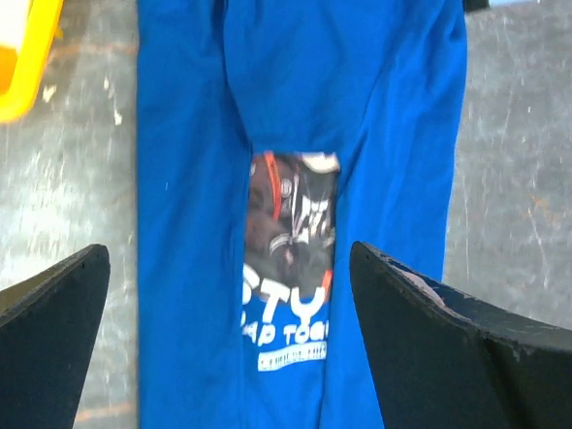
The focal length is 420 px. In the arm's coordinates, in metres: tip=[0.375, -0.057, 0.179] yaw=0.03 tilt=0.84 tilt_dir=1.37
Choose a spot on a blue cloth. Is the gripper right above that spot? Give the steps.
Blue cloth: pixel (301, 59)
Where the gripper would land: (175, 212)
Gap right in the picture ≈ 0.094 m
Gap up in the picture ≈ 0.111 m
Picture right, in the arm's axes = (cos(yaw), sin(yaw)) = (cos(0.03), sin(0.03)) = (1.000, 0.030)
Picture up, in the arm's axes = (-sin(yaw), cos(yaw)) = (-0.030, 1.000)
Move = gap right * picture right + gap up * picture up = 0.094 * (1.000, 0.030) + 0.111 * (-0.030, 1.000) = (0.091, 0.114) m
Target = tip + move = (0.375, -0.057) + (0.091, 0.114) = (0.466, 0.057) m
Length of the move = sqrt(0.091^2 + 0.114^2) = 0.146 m
Lined up (within 0.02 m)? 0.146 >= 0.02, so no
